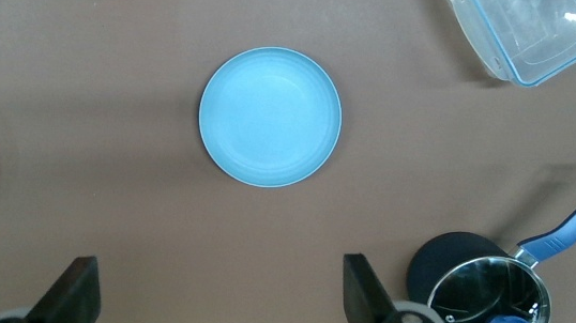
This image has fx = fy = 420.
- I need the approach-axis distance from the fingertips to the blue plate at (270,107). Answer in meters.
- approx. 0.437 m
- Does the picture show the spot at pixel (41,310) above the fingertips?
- no
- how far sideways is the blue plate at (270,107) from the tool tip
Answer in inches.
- 1.7 in right
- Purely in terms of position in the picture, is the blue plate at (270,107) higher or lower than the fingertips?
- higher
